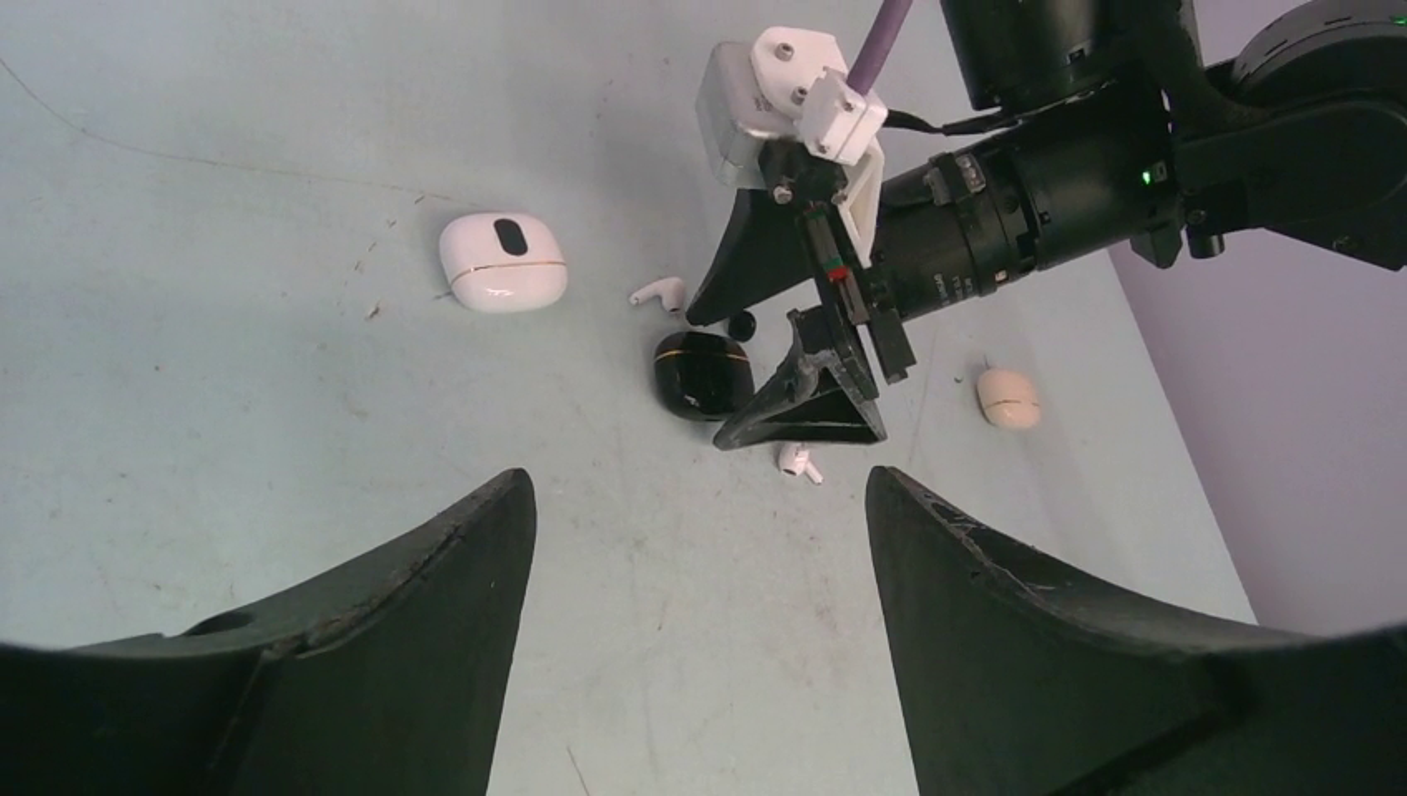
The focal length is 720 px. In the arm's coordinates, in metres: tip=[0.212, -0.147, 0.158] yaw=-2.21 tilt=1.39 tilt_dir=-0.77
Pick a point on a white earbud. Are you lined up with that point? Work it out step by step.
White earbud: at (671, 294)
Going straight down, the gripper lands at: (465, 603)
Gap right in the image ≈ 0.080 m
Gap up in the image ≈ 0.163 m
Image right, in the arm's axes = (cos(yaw), sin(yaw)) = (cos(-2.21), sin(-2.21)) = (-0.597, -0.803)
Image up, in the arm's axes = (-sin(yaw), cos(yaw)) = (0.803, -0.597)
Move = gap right × image right + gap up × image up = 0.080 × (-0.597, -0.803) + 0.163 × (0.803, -0.597) = (0.083, -0.162) m
Goal = tip + move = (0.212, -0.147) + (0.083, -0.162) = (0.295, -0.309) m
Length of the move = √(0.083² + (-0.162)²) = 0.182 m
Lined up (within 0.02 m)? 0.182 ≥ 0.02, so no
